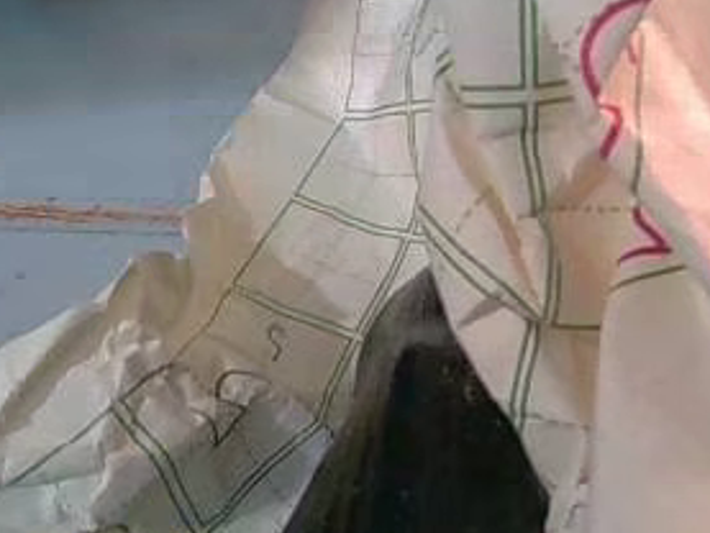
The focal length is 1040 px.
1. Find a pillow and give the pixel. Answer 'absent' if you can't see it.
absent
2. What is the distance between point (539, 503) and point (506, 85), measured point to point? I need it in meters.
around 0.027 meters
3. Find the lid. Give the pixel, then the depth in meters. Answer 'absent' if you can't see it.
absent
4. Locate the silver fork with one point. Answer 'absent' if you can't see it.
absent
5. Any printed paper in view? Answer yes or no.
yes
